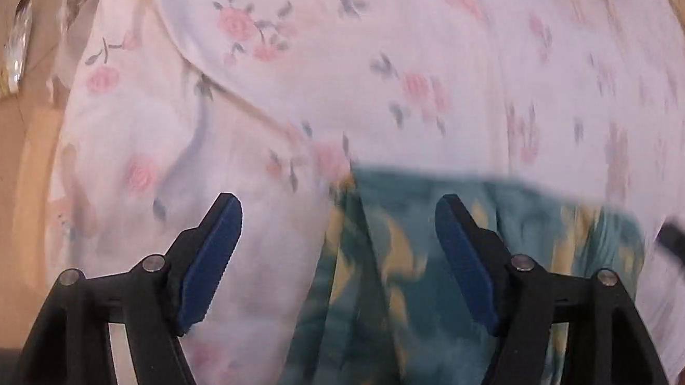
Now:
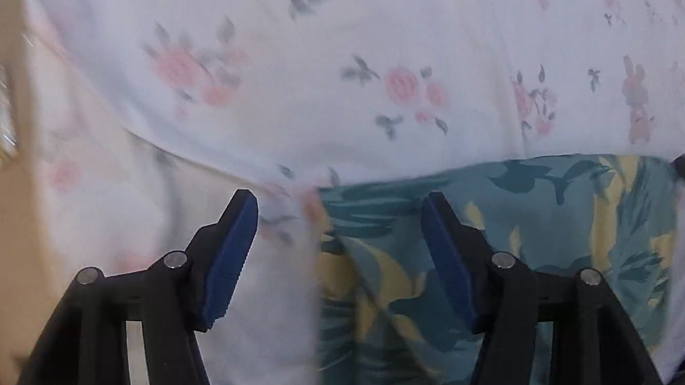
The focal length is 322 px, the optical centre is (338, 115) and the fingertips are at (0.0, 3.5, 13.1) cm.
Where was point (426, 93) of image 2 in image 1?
[434, 100]
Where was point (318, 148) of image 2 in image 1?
[338, 115]
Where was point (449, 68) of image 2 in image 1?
[456, 87]
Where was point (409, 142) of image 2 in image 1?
[413, 133]
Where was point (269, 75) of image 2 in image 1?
[312, 50]
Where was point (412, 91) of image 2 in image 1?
[422, 95]
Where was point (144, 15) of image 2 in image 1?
out of view
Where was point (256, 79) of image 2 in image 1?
[301, 51]
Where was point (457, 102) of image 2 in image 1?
[458, 114]
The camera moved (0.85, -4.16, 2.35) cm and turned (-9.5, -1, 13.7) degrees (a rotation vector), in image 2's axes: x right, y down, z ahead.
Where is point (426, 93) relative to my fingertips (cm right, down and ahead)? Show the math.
In image 1: (434, 100)
Lens distortion: small
Without the rotation = (434, 100) rotated by (9.5, 1, -13.7) degrees = (430, 22)
Disparity in y = 22 - 93 = -71 px
Pixels from centre = 22 - 115 = -93 px
Depth = (focal length × move down - pixels from centre × move ahead) / disparity = (322 × (-4.16) - (-93) × 2.35) / (-71) = (-1339.52 - (-218.55)) / (-71) = -1120.97 / (-71) = 15.8 cm
Right of the camera ≈ 4.5 cm
Down from the camera ≈ -1.1 cm
Offset = (right, down, depth) - fingertips = (4.5, -1.1, 15.8) - (0.0, 3.5, 13.1) = (4.5, -4.6, 2.7) cm
Would the fingertips close on that exact spot? no
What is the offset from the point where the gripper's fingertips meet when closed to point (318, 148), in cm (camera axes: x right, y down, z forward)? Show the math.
In image 1: (338, 115)
Lens distortion: small
Without the rotation = (338, 115) rotated by (9.5, 1, -13.7) degrees = (337, 61)
Disparity in y = 61 - 148 = -87 px
Pixels from centre = 61 - 115 = -54 px
Depth = (focal length × move down - pixels from centre × move ahead) / disparity = (322 × (-4.16) - (-54) × 2.35) / (-87) = (-1339.52 - (-126.9)) / (-87) = -1212.62 / (-87) = 13.9 cm
Right of the camera = (x - centre x) × depth / focal length = (318 - 338) × 13.9 / 322 = -0.9 cm
Down from the camera = (y - centre y) × depth / focal length = (148 - 115) × 13.9 / 322 = 1.4 cm
Offset = (right, down, depth) - fingertips = (-0.9, 1.4, 13.9) - (0.0, 3.5, 13.1) = (-0.9, -2.1, 0.8) cm
Would the fingertips close on that exact spot? maybe
